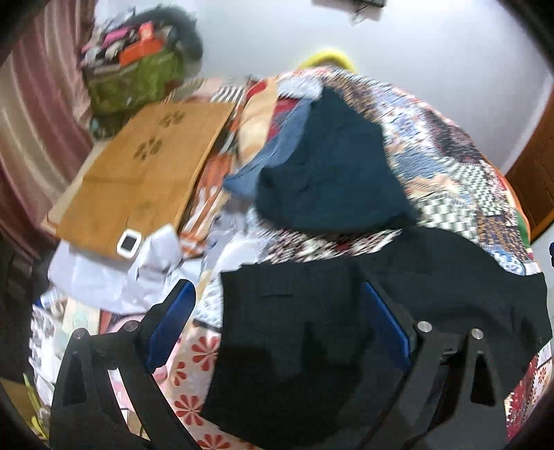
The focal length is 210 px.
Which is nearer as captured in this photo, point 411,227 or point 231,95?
point 411,227

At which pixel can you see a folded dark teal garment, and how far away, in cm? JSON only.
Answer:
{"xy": [329, 165], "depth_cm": 34.2}

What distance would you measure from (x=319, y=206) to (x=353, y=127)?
0.731 ft

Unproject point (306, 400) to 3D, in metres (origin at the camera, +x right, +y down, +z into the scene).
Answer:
(0.024, 0.153, 0.135)

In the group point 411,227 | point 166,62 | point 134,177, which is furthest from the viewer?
point 166,62

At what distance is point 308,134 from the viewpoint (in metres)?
0.365

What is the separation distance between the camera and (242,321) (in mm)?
194

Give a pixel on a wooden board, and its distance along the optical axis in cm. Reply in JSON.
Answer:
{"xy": [145, 165], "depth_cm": 38.3}

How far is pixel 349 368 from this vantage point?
0.491 ft

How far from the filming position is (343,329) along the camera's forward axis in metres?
0.180

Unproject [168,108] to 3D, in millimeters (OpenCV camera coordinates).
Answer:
(-343, -358, 529)

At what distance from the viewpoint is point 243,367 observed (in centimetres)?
16.7

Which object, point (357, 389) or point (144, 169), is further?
point (144, 169)

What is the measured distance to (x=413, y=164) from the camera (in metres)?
0.375

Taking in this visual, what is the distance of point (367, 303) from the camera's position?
10.0cm

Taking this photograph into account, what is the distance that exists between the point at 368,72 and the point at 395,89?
2.413 feet

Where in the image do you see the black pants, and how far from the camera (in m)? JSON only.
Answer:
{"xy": [312, 312], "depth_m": 0.195}

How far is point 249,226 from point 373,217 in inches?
7.36

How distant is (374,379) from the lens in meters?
0.134
